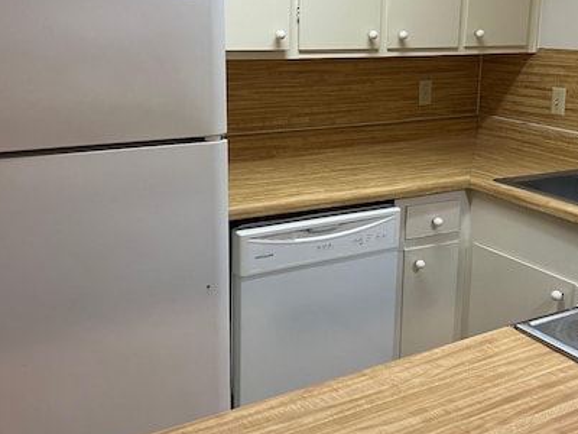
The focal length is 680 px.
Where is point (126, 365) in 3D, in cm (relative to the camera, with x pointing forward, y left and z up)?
(183, 42, -38)

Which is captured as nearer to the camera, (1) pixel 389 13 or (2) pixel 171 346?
(2) pixel 171 346

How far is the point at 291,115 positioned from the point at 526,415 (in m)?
1.91

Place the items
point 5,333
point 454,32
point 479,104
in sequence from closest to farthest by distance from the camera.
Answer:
point 5,333
point 454,32
point 479,104

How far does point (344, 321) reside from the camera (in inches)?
89.6

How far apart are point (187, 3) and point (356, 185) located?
884 mm

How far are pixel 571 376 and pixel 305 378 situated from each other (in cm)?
131

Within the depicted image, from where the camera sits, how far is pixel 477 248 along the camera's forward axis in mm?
2474

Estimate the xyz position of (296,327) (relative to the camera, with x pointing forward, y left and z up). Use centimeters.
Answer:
(218, -3, -35)

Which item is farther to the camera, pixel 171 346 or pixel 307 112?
pixel 307 112

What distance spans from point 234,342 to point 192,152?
2.13 ft

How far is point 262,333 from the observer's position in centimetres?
212

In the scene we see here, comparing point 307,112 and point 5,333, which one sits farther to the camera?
point 307,112

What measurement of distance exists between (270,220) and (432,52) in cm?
99

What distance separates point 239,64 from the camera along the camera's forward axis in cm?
255

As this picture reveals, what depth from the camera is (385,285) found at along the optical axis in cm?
233

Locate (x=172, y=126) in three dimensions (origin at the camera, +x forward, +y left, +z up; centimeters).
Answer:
(172, 29, 23)

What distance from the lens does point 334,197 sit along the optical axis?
2.15 m

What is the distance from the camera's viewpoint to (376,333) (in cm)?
237

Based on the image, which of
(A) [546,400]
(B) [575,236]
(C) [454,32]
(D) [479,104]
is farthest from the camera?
(D) [479,104]

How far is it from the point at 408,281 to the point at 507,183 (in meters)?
0.49

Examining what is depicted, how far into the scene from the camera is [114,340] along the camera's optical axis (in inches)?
70.5

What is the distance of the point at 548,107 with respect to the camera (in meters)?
2.77
